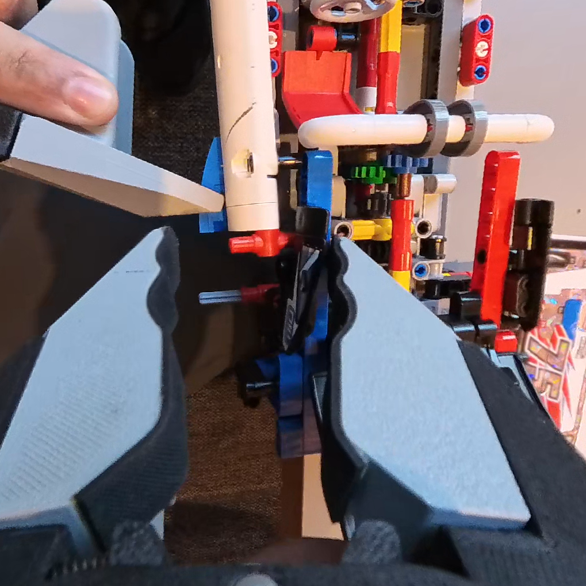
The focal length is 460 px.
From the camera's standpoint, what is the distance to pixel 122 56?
16.3 centimetres

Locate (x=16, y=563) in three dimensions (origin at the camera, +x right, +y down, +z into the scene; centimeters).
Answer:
(-3.4, 3.3, 5.4)

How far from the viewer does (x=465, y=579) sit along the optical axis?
0.190 feet

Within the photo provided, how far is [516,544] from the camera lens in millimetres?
63

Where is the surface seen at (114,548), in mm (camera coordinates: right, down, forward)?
(-23, 32, 56)

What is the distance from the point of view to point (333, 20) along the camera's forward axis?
143 millimetres

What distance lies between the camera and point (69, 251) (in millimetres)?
280

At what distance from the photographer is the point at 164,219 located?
1.035 feet

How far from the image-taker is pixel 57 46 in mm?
133

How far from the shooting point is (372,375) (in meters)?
0.087

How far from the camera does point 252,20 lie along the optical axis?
0.438 ft
